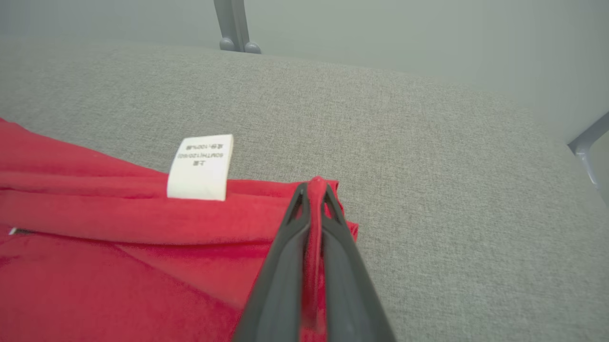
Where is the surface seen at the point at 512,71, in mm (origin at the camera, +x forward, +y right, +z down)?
(525, 484, -230)

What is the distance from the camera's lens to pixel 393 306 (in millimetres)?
138

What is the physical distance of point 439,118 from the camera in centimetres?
24.5

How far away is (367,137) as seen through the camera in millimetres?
219

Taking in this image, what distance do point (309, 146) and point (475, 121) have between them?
18.7 centimetres

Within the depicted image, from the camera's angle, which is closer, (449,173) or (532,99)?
(449,173)

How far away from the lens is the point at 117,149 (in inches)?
7.51

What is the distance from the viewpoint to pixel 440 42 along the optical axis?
50.9 cm

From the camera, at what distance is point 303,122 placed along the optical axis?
224 mm

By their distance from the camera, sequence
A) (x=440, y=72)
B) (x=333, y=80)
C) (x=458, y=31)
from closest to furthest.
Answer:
(x=333, y=80), (x=458, y=31), (x=440, y=72)

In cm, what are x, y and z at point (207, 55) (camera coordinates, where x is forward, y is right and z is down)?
(31.0, -12.7, -15.4)

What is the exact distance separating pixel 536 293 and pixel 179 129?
29.6cm

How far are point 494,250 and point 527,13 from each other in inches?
21.56

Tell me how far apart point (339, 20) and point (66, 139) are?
526mm

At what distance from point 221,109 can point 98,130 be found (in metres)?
0.108

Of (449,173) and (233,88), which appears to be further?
(233,88)

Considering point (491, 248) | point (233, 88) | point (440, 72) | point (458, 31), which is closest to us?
point (491, 248)

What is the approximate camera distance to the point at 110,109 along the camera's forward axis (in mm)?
222

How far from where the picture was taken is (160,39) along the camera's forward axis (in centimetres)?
62.7

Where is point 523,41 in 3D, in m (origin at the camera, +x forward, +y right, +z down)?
(0.472, 0.466, -0.275)

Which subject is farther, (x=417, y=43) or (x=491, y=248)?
(x=417, y=43)

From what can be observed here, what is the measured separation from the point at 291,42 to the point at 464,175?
1.702ft

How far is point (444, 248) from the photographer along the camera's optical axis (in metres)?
0.161
